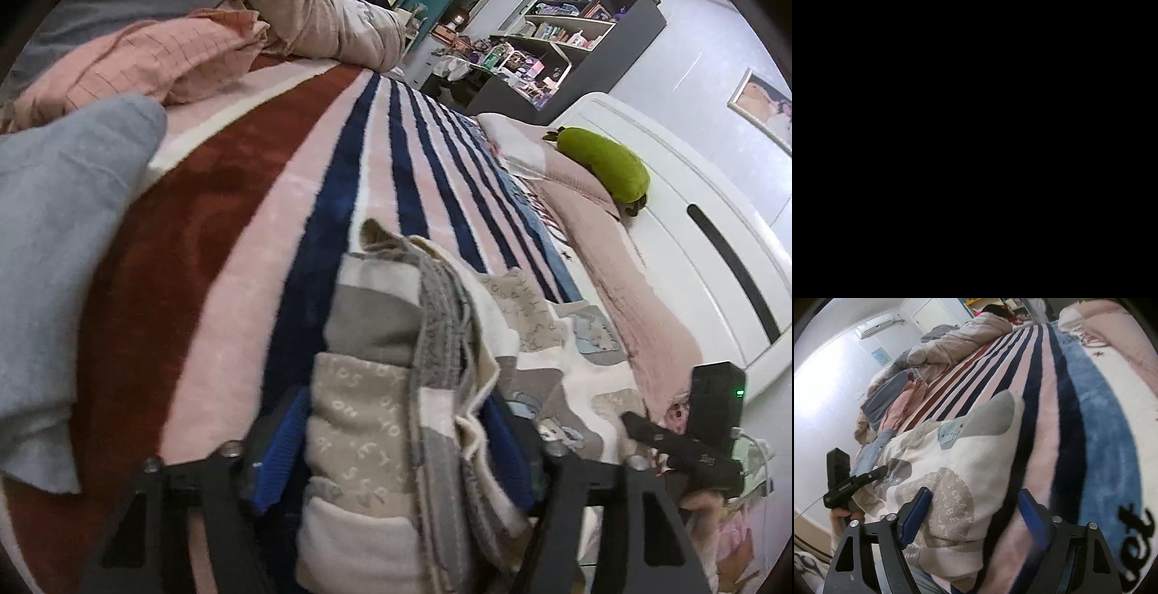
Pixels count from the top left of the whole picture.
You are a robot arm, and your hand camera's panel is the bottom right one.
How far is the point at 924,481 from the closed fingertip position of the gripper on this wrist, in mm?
52

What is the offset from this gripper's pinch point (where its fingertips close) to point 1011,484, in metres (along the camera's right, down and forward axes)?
(0.037, -0.005, 0.004)

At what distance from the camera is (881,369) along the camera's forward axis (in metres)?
1.839

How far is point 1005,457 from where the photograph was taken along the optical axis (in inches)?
4.37

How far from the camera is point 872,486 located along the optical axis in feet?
0.707

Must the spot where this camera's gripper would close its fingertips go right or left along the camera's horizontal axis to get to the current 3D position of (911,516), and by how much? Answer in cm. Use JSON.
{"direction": "left", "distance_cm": 3.9}

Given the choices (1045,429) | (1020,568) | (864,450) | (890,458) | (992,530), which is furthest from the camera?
(864,450)

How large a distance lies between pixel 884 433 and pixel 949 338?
710mm

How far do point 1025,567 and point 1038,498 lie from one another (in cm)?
6.2

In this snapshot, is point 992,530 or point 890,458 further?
point 890,458

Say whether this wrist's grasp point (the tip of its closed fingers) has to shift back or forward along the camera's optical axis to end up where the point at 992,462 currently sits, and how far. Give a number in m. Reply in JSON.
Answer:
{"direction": "back", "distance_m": 0.024}

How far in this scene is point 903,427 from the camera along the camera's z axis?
18.12 inches

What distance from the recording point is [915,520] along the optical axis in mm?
78

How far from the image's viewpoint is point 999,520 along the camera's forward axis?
116mm

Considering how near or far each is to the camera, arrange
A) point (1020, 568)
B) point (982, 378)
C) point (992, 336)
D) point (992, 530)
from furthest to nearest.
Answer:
point (992, 336)
point (982, 378)
point (992, 530)
point (1020, 568)

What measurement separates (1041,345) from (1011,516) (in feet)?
1.742

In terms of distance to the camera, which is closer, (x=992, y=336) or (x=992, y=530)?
(x=992, y=530)

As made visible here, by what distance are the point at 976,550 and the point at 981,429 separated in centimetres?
9.9

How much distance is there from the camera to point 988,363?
0.437 m

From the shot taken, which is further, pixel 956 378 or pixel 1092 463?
pixel 956 378

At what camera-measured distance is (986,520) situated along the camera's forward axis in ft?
0.315

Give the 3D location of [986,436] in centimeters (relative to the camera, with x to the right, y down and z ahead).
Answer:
(1.1, -1.3, 11.1)

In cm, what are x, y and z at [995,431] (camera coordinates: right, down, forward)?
(1.8, -1.7, 11.1)

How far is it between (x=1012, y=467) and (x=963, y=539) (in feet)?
0.289

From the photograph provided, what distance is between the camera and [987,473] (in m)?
0.103

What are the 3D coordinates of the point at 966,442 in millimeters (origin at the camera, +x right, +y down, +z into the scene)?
(-5, -9, 116)

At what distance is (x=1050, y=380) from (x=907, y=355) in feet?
2.624
